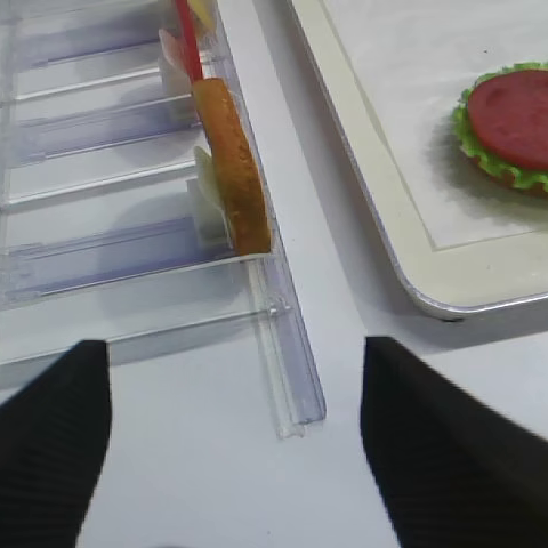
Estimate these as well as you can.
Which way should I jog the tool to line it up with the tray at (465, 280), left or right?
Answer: right
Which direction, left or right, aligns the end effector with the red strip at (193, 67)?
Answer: left
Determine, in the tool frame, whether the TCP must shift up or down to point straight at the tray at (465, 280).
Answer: down
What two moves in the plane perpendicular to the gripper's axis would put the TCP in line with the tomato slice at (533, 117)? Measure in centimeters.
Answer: right: 18 cm, up: 2 cm
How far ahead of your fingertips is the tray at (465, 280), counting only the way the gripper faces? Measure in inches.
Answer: about 7 in
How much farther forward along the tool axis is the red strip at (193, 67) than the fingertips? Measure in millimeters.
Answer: about 264 mm
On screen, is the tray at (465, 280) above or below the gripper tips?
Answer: above
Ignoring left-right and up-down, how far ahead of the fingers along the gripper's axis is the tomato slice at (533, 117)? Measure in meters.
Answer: about 0.23 m
